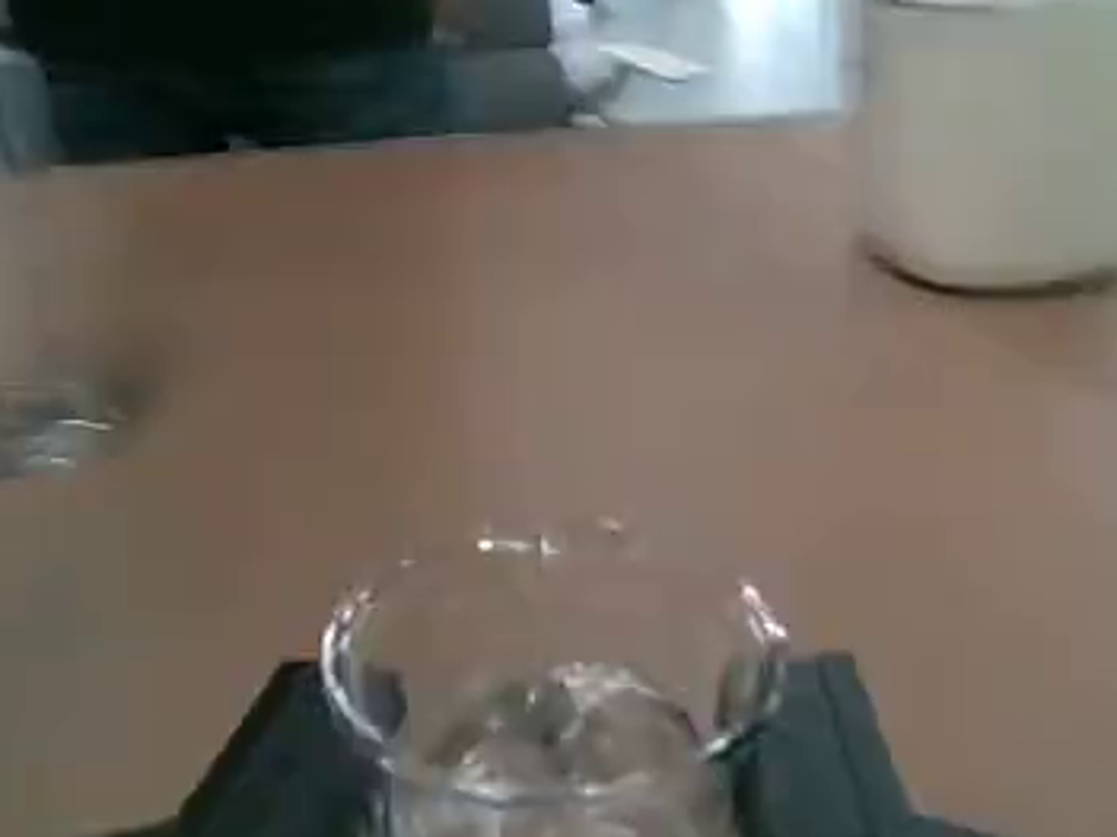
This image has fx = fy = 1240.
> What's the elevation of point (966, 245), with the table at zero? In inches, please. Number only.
0.9
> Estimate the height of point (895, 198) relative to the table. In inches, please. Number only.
1.6
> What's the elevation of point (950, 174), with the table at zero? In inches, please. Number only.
2.2
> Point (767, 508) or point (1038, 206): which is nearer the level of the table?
point (767, 508)
